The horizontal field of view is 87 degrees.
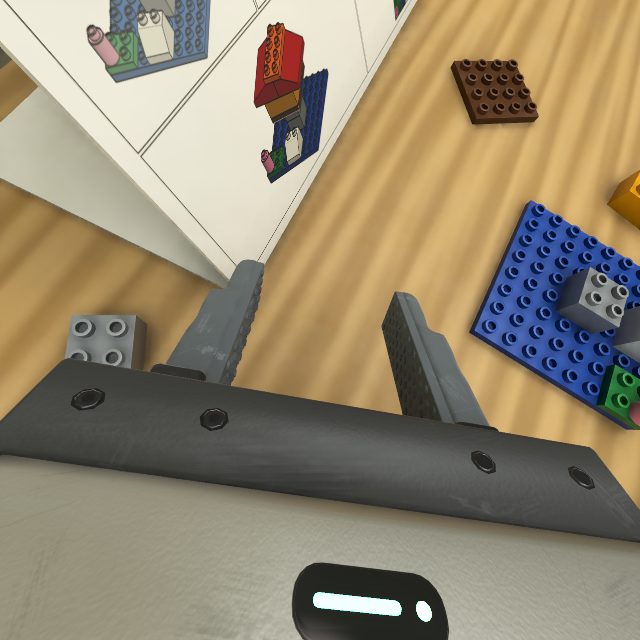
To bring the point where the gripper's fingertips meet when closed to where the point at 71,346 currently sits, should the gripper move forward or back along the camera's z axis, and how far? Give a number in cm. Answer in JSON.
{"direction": "forward", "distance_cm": 2.0}

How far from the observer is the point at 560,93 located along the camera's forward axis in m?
0.32

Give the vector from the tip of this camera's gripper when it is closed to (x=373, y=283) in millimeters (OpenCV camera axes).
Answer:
(34, -14, 79)

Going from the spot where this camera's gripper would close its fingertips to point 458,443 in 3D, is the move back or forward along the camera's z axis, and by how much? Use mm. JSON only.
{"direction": "back", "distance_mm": 86}

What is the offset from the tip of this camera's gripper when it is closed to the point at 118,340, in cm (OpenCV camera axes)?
(-10.9, 2.2, 2.4)

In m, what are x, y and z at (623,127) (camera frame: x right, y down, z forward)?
(0.289, -0.183, 0.320)

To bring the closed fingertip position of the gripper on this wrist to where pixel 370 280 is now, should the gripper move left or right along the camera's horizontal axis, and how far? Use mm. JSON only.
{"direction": "right", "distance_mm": 32}

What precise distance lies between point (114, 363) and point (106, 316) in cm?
2.8

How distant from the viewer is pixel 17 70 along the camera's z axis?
23.2 cm

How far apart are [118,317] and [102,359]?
2.4cm

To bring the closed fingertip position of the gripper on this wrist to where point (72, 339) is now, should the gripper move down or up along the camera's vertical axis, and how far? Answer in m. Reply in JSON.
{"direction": "down", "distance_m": 0.021}

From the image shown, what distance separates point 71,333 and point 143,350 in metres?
0.04

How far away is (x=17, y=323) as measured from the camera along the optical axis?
18.8 cm

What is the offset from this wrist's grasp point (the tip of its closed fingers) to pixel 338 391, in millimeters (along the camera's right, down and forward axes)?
(9, 55, 55)

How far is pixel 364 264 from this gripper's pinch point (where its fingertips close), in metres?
0.09

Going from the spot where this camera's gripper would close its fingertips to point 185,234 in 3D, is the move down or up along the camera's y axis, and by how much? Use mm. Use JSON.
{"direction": "up", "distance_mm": 30}

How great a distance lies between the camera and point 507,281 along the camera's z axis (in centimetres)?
24.2

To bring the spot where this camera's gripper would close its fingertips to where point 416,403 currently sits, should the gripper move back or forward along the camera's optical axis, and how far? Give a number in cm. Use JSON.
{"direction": "back", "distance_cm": 4.6}

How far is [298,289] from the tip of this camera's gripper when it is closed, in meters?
0.07

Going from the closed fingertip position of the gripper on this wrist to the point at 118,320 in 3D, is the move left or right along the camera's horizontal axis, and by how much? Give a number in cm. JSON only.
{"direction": "left", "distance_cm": 10.8}
